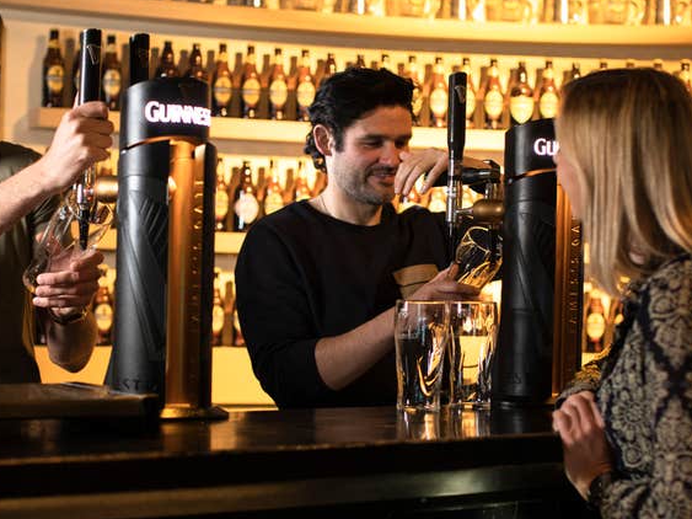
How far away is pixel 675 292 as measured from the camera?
51.1 inches

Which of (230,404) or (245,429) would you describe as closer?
(245,429)

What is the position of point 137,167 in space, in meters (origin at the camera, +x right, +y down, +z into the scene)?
(-0.30, -0.13, 1.71)

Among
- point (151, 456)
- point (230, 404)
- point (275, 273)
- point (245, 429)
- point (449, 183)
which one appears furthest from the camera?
point (230, 404)

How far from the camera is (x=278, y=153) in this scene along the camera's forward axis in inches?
185

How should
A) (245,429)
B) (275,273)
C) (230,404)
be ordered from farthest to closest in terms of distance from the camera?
(230,404), (275,273), (245,429)

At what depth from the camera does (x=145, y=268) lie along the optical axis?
1696mm

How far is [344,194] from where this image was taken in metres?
2.64

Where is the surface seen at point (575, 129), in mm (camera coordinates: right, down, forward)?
(271, -153, 1431)

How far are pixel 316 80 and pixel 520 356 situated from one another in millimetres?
2945

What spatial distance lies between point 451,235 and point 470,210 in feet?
0.32

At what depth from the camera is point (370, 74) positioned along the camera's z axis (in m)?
2.68

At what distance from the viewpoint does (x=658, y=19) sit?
4.77 m

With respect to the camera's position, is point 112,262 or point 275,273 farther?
point 112,262

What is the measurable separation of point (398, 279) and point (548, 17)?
8.25ft

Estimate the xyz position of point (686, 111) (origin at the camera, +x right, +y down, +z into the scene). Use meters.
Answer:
(0.40, -0.17, 1.42)

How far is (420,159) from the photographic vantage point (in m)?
2.40

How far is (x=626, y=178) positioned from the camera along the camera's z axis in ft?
4.56

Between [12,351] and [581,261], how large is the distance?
1.04m

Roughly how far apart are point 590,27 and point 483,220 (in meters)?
2.70

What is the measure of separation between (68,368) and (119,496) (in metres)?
1.03

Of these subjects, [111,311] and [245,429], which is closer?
[245,429]

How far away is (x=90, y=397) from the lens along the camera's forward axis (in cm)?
140
